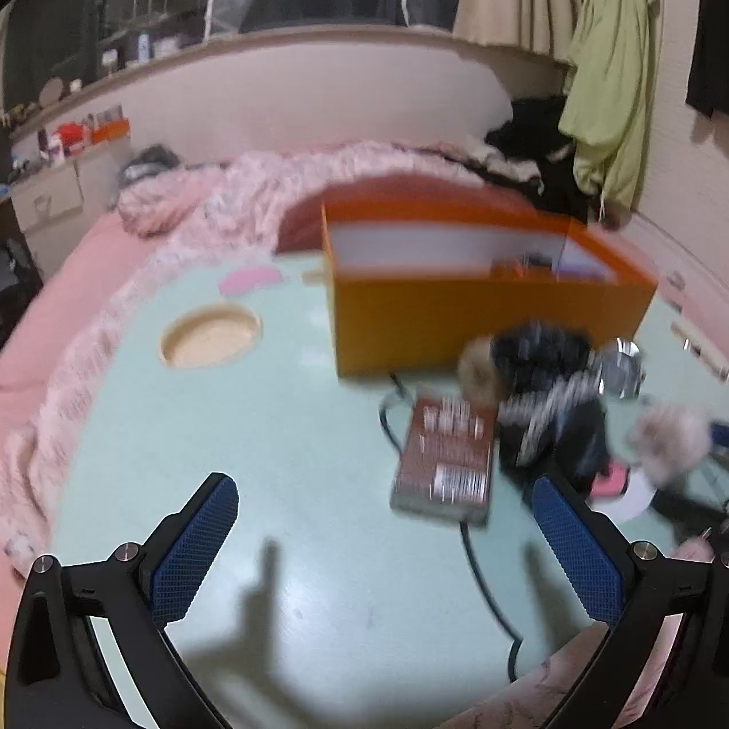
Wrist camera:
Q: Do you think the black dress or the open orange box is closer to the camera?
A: It looks like the black dress is nearer.
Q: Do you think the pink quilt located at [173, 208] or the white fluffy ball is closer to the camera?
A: It looks like the white fluffy ball is nearer.
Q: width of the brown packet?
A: About 0.040 metres across.
